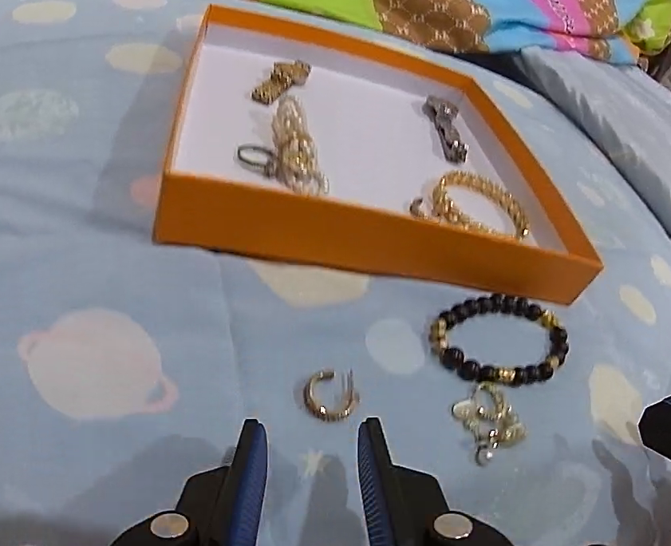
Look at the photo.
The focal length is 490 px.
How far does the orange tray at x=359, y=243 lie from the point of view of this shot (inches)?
7in

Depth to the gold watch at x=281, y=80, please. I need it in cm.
29cm

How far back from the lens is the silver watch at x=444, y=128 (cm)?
32cm

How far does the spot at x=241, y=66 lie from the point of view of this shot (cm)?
30cm

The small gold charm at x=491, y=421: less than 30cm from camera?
yes

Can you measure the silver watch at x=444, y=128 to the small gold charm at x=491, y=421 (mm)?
216mm

